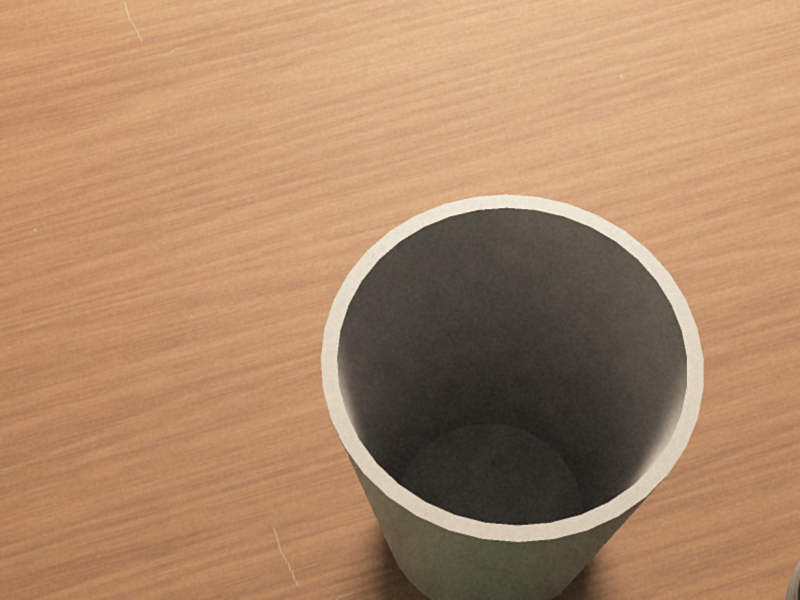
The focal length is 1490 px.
Work out how far the spot at pixel [344, 345] is from the camera's viewpoint. [cm] A rough figure will do. Number only.
29
Work out how far the cup seen at [508, 390] is from the camera's viewpoint. [cm] A rough figure will do. Number only.
35
Work out how far the spot at pixel [561, 360] is from the camera's viewpoint. [cm] A rough figure will do. Number only.
33
Work out how far the spot at pixel [449, 485] is from the camera's viewpoint. [cm] A rough figure will do. Number only.
36
